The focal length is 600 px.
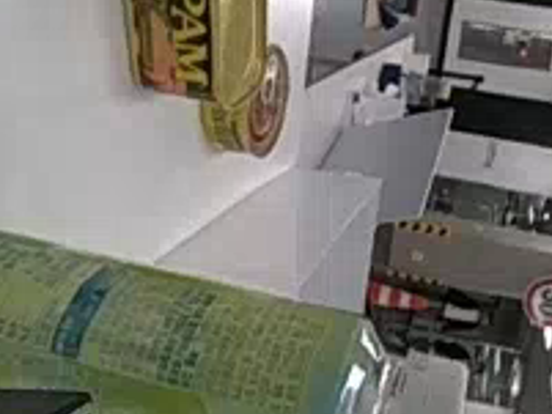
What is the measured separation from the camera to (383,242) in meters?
7.751

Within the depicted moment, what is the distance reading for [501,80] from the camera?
910.7 cm

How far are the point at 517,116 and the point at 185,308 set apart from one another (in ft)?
32.638

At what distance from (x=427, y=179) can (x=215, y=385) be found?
78.3 centimetres

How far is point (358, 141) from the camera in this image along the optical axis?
3.780ft

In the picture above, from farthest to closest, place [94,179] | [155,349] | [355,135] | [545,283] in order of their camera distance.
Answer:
[545,283] > [355,135] > [94,179] > [155,349]

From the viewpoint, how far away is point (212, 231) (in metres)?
0.419

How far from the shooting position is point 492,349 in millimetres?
9521

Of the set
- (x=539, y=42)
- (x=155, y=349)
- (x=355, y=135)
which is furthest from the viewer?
(x=539, y=42)

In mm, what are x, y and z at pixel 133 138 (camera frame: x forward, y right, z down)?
(322, -72, -36)

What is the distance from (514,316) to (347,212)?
31.977 feet

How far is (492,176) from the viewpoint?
31.500ft

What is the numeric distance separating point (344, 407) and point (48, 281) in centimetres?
10.4

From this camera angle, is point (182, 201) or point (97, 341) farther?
point (182, 201)

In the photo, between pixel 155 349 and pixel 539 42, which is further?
pixel 539 42

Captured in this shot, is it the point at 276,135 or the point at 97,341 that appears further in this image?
the point at 276,135

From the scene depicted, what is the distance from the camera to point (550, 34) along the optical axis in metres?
8.651

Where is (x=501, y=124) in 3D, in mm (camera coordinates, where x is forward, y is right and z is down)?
(9320, 3708, -1359)

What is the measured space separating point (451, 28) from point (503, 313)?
185.93 inches

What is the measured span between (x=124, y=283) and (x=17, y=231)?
0.078 metres

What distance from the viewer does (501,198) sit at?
9637 millimetres

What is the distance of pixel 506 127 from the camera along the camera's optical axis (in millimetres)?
9298

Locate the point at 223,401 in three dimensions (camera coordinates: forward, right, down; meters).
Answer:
(0.183, -0.015, 0.058)
